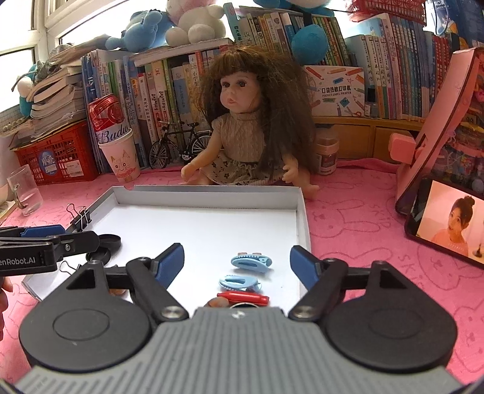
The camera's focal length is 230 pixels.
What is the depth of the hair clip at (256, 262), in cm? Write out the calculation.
Physical span ~ 3.7 cm
Edges: (233, 257), (270, 265)
Span in the image = sqrt((270 - 233)**2 + (265 - 257)**2) = 38 px
Depth = focal length * physical span / span in the image = 230 * 3.7 / 38 = 22.4 cm
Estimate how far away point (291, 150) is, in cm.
32.9
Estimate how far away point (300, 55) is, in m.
0.348
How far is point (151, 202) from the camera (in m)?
0.335
